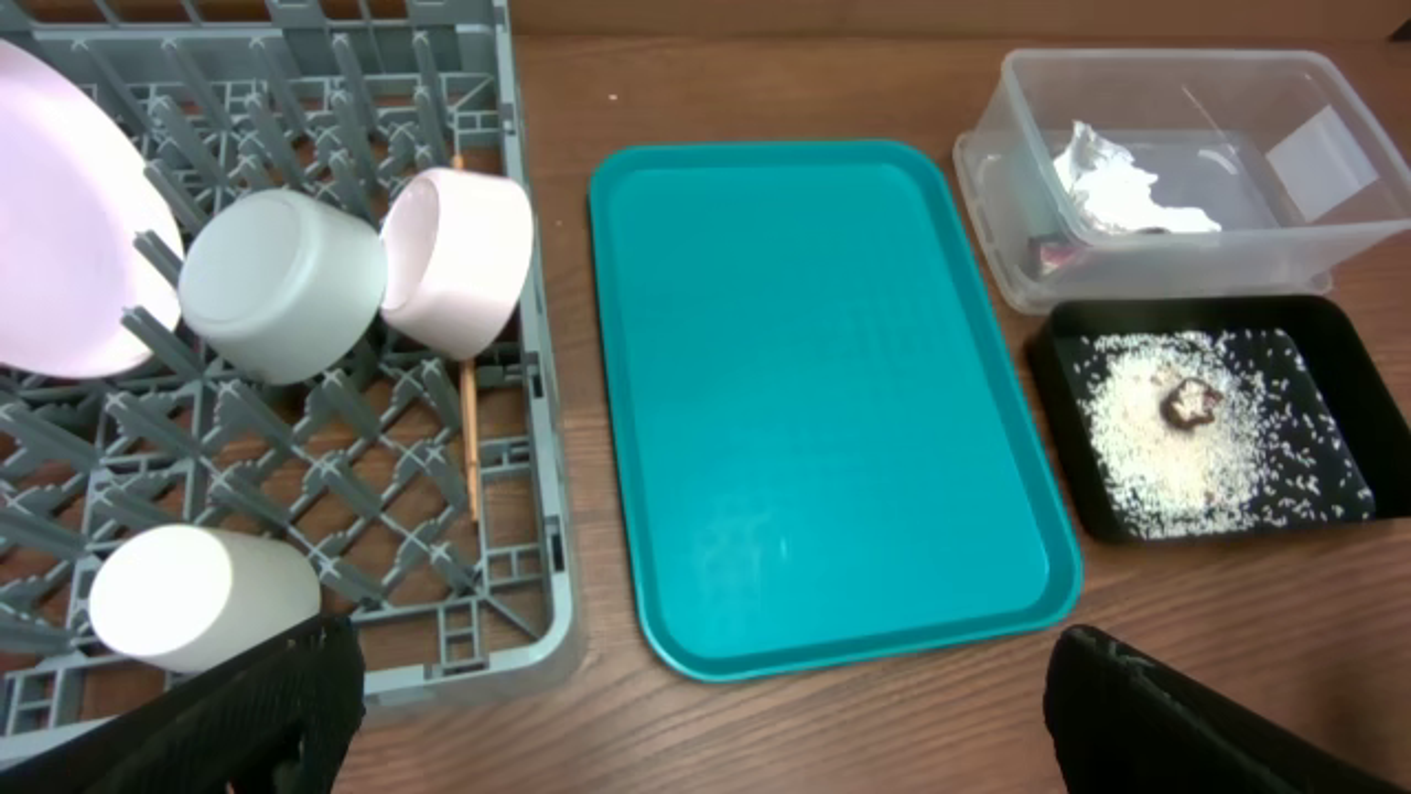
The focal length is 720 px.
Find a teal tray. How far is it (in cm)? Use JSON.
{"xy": [849, 532], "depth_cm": 48.4}
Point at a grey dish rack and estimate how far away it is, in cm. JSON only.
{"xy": [311, 102], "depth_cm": 55.9}
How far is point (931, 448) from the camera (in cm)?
51.9
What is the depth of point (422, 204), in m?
0.410
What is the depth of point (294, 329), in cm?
39.0
